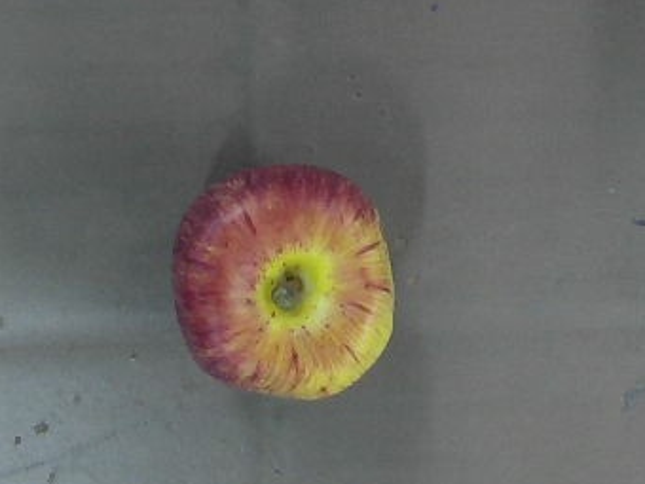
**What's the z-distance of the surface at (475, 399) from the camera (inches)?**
Roughly 12.4in

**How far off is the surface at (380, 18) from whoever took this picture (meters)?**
Roughly 0.291m

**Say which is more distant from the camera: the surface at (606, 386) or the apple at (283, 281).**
The surface at (606, 386)

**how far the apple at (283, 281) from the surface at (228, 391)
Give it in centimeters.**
Roughly 7.7cm

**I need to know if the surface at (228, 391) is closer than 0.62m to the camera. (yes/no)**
Yes

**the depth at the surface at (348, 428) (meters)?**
Roughly 0.311m

